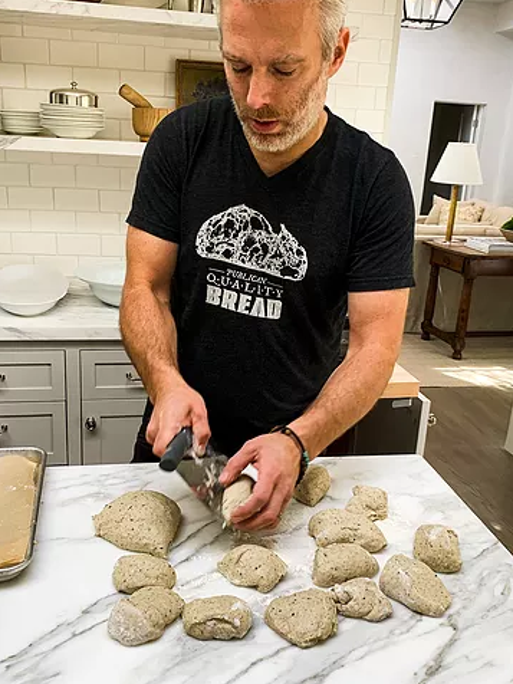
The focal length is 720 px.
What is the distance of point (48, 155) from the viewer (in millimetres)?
2833

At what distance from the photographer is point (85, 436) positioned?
2549 millimetres

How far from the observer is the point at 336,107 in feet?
9.71

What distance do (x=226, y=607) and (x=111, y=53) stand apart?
2.43 metres

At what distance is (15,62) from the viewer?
8.96 feet

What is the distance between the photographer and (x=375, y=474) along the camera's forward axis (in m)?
1.36

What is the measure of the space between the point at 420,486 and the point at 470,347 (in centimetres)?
456

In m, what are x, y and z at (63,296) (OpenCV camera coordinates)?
(-0.71, -0.17, 2.67)

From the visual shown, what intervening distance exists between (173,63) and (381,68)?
845 millimetres

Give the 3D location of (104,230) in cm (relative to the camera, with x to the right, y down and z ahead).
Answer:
(-63, -46, 297)

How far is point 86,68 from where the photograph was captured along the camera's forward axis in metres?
2.79

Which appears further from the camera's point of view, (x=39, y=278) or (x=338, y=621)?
(x=39, y=278)

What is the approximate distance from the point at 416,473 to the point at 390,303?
326 millimetres

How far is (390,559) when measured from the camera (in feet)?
3.50

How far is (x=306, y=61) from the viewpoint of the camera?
1204 millimetres

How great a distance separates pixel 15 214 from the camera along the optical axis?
2882 mm

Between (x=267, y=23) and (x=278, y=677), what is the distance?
95cm

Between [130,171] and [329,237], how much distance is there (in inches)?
67.8

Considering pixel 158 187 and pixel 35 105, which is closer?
pixel 158 187

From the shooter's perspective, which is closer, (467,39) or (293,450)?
(293,450)

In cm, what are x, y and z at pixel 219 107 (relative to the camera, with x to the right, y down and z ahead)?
(-8, -49, 151)

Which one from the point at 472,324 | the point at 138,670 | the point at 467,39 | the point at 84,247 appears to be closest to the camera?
the point at 138,670

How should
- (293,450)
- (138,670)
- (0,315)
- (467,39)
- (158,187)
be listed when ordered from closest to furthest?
(138,670), (293,450), (158,187), (0,315), (467,39)
